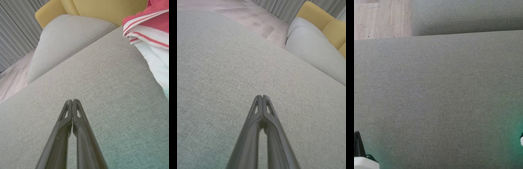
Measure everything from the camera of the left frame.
The depth of the surface at (163, 96) is 15.3 cm.
The surface at (55, 107) sits 22.1 cm from the camera.
In camera coordinates, the surface at (9, 116) has a depth of 28.0 cm.
Going straight from the surface at (163, 96) to the surface at (28, 7) covers 367.3 cm.
The surface at (28, 7) lies at roughly 288.2 cm from the camera.
The vector from the surface at (133, 122) to the surface at (70, 18) has a length of 129.5 cm.
Straight-line distance, the surface at (9, 116) to the surface at (47, 78): 15.0 cm.
Relative to the camera, the surface at (70, 18) sits at a depth of 120.7 cm.
